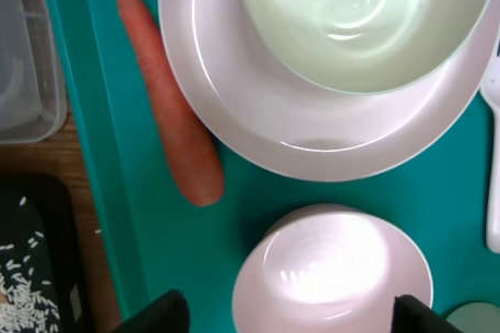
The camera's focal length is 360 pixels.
- If you read the photo like a line of English text, does the bowl near 361,38 come before or after the middle?
(A) after (B) before
- (A)
- Which way should the gripper drift, right or left, to bump into the bowl near 361,38?
(A) left (B) right
- (B)
